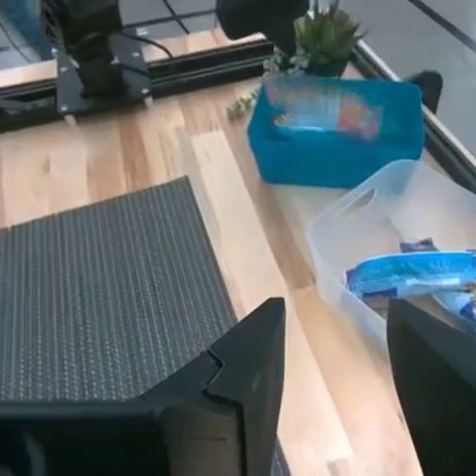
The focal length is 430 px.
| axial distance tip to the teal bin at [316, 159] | 363 mm |
